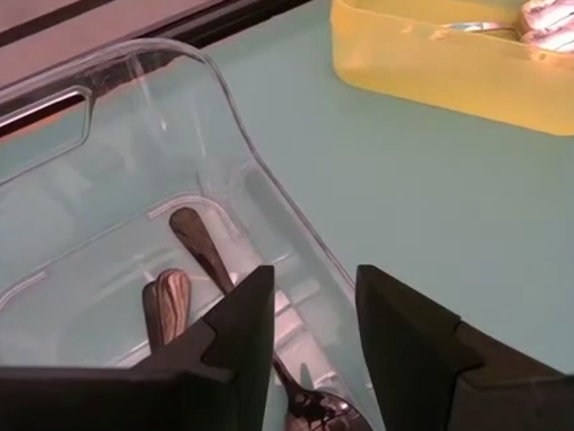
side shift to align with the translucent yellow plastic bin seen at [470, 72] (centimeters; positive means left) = -10.5
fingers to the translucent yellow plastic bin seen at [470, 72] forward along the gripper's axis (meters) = 0.165
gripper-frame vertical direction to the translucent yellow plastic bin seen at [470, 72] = up
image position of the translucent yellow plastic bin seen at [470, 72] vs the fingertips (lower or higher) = higher
